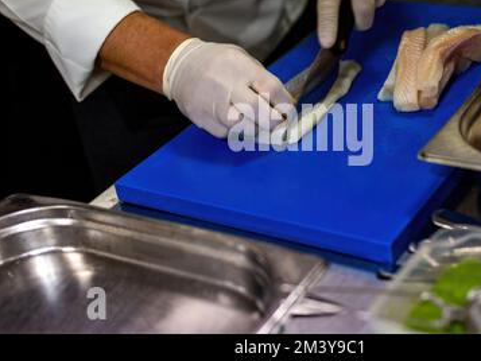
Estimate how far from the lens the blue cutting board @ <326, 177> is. Roughly 144.5 cm.
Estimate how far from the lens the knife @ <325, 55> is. Roughly 162.3 cm.
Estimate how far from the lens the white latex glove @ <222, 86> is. Roughly 150.1 cm.
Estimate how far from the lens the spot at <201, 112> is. Roughly 153.3 cm.
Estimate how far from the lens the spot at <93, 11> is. Roughly 159.2 cm.
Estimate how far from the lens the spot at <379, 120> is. Roughly 154.1 cm.
